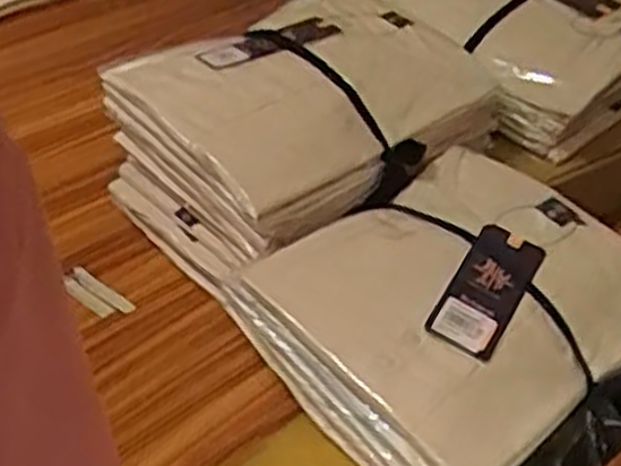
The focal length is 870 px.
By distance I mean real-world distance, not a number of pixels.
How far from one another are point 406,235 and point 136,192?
263 mm

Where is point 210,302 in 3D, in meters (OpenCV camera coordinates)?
(-0.084, 0.058, 0.729)

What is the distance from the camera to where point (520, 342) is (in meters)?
0.585

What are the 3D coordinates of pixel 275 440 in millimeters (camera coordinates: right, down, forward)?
(-24, 143, 599)

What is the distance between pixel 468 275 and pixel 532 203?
4.46 inches

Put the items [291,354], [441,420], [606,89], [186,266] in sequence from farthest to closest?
1. [606,89]
2. [186,266]
3. [291,354]
4. [441,420]

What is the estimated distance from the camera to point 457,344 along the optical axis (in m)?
0.560

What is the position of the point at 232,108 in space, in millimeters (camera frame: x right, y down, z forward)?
(-60, -96, 666)

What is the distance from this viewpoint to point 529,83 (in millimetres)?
751

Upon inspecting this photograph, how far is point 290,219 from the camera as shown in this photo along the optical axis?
619mm

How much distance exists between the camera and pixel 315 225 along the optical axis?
0.641 m

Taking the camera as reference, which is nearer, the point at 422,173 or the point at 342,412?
the point at 342,412

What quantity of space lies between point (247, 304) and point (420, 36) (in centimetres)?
29.4

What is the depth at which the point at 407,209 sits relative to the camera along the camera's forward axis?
66.6cm

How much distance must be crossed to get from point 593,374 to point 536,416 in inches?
2.60

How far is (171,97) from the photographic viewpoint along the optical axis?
2.176 feet

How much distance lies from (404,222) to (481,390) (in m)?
0.150

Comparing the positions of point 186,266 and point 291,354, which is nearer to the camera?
point 291,354

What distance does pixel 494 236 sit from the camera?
63.5cm

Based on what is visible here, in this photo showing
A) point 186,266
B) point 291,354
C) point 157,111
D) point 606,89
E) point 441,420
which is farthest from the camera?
point 606,89

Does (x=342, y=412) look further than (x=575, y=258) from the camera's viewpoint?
No

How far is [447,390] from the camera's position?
0.543m

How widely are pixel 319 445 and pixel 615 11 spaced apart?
49.1 centimetres
